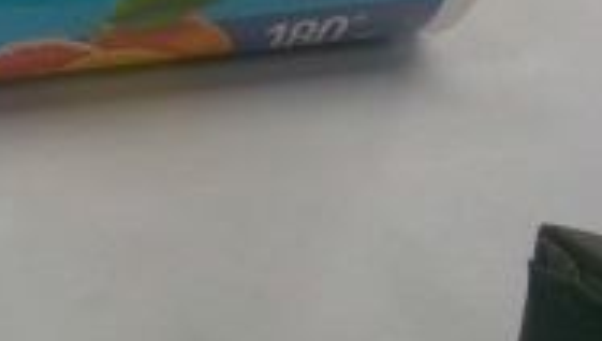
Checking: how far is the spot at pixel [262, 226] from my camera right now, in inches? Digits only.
6.3
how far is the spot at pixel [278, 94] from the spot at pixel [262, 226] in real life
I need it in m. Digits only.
0.043
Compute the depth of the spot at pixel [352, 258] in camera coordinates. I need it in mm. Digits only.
158
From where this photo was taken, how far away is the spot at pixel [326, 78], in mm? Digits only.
194
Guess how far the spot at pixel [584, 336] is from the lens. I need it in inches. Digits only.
3.4
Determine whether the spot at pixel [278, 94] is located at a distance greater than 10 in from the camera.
no
